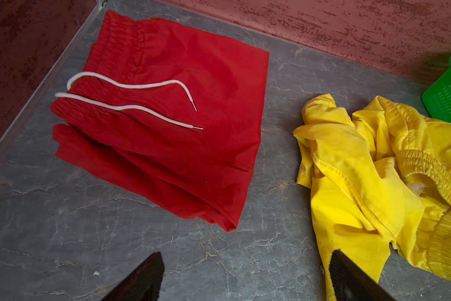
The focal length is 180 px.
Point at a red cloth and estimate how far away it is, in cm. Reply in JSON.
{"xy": [188, 168], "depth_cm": 24.3}
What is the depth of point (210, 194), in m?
0.24
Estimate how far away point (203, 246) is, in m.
0.25
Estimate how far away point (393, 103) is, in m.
0.32
